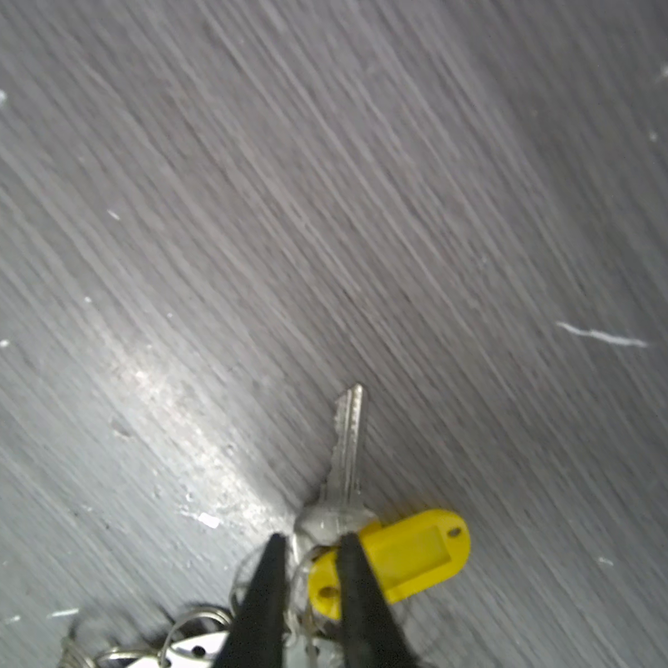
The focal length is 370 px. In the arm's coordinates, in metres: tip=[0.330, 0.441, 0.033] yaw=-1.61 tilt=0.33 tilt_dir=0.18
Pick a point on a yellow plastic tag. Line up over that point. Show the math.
Yellow plastic tag: at (415, 550)
Spot straight below the gripper: (314, 520)
Offset right in the picture ~ 0.027 m
Offset up in the picture ~ -0.005 m
Picture right, in the arm's axes = (cos(yaw), sin(yaw)) = (cos(-1.61), sin(-1.61)) = (-0.039, -0.999)
Picture up, in the arm's axes = (-sin(yaw), cos(yaw)) = (0.999, -0.039)
Move = offset right * picture right + offset up * picture up = 0.027 * (-0.039, -0.999) + (-0.005) * (0.999, -0.039) = (-0.006, -0.027) m
New position = tip + move = (0.330, 0.441) + (-0.006, -0.027) = (0.324, 0.414) m
Length of the move = sqrt((-0.006)**2 + (-0.027)**2) = 0.028 m
Lined up to begin with (within 0.02 m)? 0.028 >= 0.02, so no
